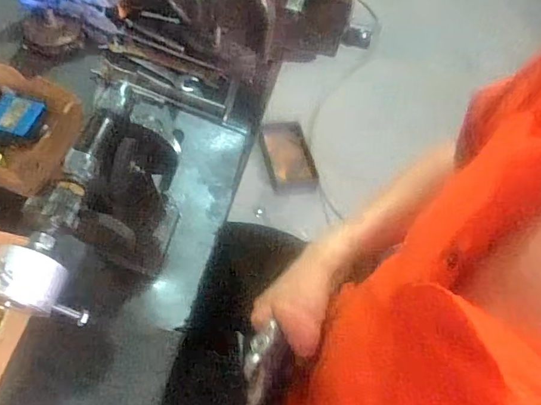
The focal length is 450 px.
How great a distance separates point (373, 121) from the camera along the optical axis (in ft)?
5.298

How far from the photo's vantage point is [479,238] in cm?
25.3

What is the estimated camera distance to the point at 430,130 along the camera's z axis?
1640mm

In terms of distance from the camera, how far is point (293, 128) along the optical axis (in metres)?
1.450

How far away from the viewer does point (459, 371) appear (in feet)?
0.764

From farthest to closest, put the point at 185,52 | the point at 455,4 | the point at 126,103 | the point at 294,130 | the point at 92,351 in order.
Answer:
the point at 455,4 → the point at 294,130 → the point at 185,52 → the point at 92,351 → the point at 126,103

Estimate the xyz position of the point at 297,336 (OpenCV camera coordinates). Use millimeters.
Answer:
(25, 129, 434)

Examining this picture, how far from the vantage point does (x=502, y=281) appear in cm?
22.9

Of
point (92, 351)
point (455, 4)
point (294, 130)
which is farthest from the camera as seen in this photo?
point (455, 4)

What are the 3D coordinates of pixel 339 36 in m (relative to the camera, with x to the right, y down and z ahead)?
(0.096, -0.236, 0.644)

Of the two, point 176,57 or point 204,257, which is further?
point 176,57

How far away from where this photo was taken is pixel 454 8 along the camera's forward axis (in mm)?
2268

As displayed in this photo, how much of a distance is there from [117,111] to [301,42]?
370 mm

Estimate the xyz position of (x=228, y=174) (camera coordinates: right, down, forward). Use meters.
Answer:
(-0.052, -0.035, 0.556)

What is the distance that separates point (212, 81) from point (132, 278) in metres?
0.304

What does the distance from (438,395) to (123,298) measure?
0.306 metres

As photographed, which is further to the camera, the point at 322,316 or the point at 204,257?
the point at 204,257

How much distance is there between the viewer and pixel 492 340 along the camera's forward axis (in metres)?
0.194

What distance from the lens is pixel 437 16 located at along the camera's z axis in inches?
88.04

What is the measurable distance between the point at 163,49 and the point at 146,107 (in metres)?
0.121

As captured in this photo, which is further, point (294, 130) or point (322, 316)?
point (294, 130)

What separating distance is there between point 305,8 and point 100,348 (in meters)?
0.491

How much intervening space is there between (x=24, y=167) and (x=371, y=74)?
135.7cm
